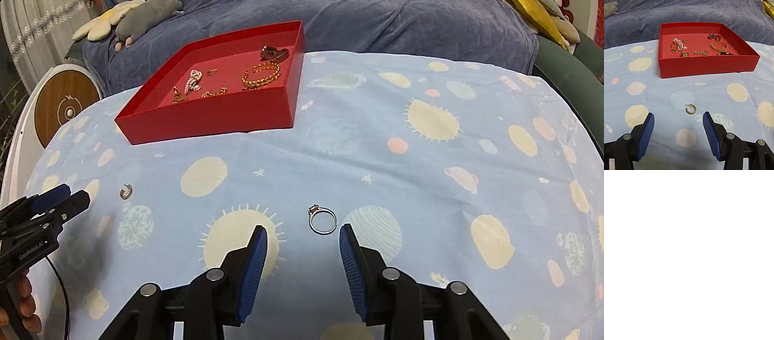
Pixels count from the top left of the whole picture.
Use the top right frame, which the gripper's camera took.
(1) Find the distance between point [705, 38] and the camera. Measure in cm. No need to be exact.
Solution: 38 cm
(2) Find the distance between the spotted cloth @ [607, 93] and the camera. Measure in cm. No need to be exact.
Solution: 19 cm
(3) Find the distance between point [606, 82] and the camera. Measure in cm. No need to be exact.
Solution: 21 cm
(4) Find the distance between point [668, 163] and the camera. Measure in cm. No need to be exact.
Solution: 12 cm
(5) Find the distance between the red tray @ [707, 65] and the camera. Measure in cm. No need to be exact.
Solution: 22 cm
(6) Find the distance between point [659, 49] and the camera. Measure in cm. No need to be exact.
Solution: 23 cm
